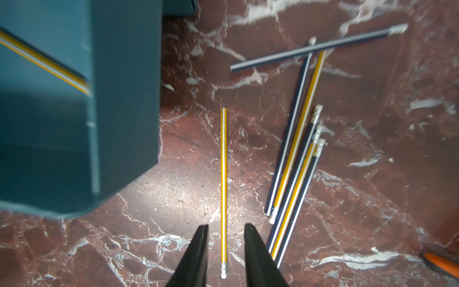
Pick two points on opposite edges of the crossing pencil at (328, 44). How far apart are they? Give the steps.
Physical size ≈ 19.4 cm
Edges: (230, 67), (407, 27)
Size in the image = √((407 − 230)² + (67 − 27)²) = 181 px
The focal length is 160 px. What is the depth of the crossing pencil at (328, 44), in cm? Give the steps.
Depth = focal length × physical size / size in the image = 160 × 19.4 / 181 = 17.1 cm
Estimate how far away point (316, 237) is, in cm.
19.2
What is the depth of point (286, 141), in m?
0.182
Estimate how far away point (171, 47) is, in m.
0.183
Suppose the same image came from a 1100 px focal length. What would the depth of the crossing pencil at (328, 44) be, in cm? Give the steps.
Depth = focal length × physical size / size in the image = 1100 × 19.4 / 181 = 117.9 cm
